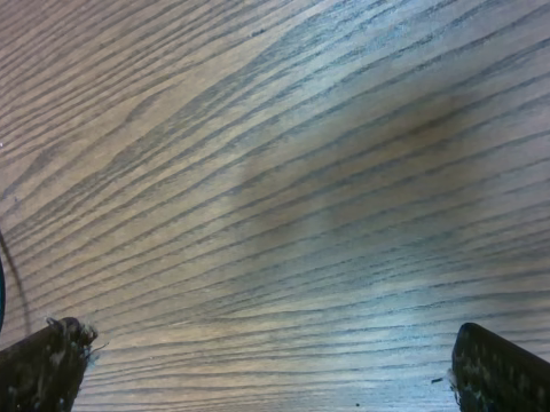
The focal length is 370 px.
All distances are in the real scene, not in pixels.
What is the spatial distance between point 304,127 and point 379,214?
0.167ft

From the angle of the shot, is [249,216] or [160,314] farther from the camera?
[160,314]

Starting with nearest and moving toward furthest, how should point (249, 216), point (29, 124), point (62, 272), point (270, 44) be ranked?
1. point (270, 44)
2. point (249, 216)
3. point (29, 124)
4. point (62, 272)

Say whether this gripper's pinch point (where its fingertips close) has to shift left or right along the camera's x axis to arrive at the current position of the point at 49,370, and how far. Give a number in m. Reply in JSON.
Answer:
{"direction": "left", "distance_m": 0.048}

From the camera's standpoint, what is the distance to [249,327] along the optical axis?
0.663 feet

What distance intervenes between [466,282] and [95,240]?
0.644 ft

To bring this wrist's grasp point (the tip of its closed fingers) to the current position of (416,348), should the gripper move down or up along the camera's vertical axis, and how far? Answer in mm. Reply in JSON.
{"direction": "down", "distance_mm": 34}

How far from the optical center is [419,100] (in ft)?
0.48

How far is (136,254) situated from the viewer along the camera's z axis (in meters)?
0.21

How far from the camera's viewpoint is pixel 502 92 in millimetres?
138

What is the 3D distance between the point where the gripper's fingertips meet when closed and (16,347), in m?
0.06

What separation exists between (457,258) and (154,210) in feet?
0.49

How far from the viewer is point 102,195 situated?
0.20m

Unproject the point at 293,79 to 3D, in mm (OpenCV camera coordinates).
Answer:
(8, -54, 158)

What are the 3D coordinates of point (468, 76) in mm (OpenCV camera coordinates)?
(73, -49, 140)

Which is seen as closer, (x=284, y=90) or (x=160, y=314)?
(x=284, y=90)

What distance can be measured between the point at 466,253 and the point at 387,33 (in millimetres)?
97

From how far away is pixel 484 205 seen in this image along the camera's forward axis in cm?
15.1

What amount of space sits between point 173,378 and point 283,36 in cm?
20.4

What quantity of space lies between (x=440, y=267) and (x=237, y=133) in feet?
0.36

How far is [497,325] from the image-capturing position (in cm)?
16.4

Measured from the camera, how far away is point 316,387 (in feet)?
0.66

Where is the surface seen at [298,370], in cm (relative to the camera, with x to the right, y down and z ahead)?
(1.3, 8.9, 20.1)

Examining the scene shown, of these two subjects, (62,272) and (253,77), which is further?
(62,272)

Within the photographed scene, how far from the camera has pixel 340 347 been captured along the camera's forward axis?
0.19m

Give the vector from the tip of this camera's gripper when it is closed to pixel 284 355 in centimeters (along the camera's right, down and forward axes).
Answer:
(0.5, 4.6, 10.6)

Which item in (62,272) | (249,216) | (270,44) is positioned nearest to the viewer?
(270,44)
